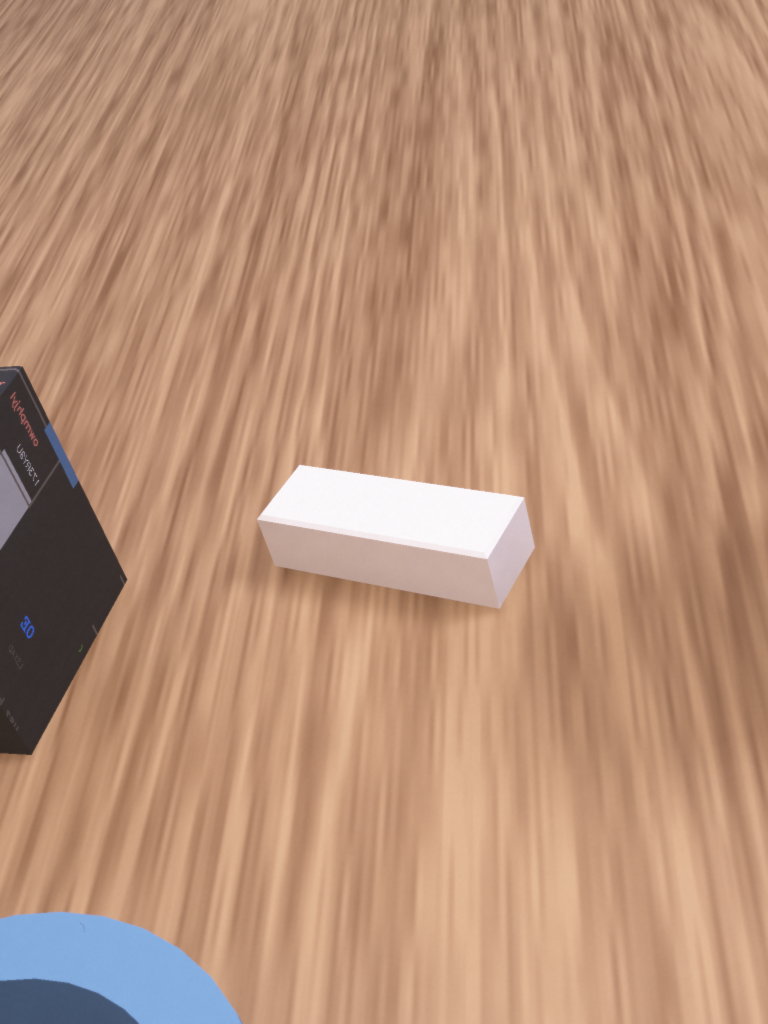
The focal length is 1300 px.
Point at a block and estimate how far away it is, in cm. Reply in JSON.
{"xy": [399, 534], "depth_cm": 34.0}
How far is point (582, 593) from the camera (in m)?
0.337
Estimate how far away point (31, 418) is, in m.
0.340
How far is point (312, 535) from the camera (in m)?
0.354
